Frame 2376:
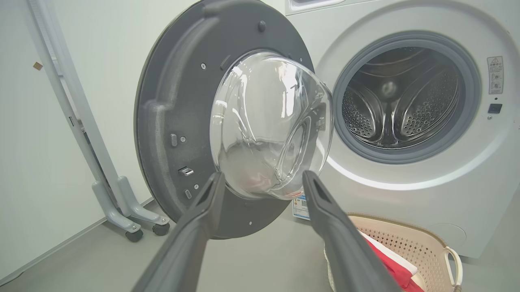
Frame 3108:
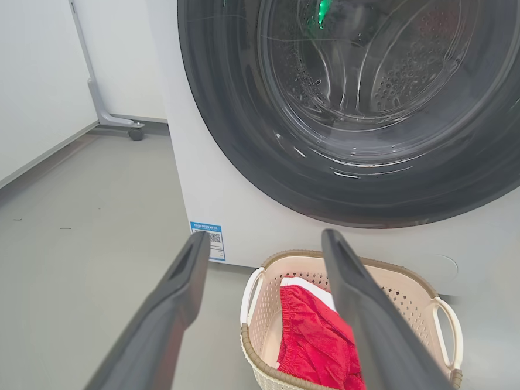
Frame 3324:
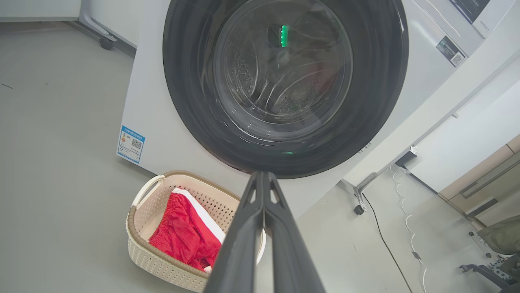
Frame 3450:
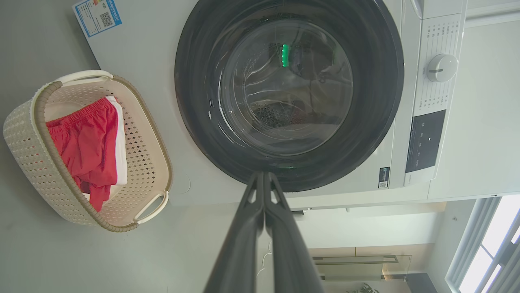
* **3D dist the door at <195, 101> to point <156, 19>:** 18.5 cm
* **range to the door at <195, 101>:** 42.2 cm
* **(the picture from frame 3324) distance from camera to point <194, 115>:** 41.8 cm
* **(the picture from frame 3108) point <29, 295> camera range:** 53.4 cm
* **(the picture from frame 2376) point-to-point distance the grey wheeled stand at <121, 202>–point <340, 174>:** 83.6 cm
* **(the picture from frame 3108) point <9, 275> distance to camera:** 56.1 cm
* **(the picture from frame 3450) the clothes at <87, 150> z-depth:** 36.1 cm
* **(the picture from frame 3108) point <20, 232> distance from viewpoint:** 64.9 cm
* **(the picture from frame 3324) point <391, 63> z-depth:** 33.4 cm
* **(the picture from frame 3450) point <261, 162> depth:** 46.2 cm
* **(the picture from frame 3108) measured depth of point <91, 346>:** 47.3 cm
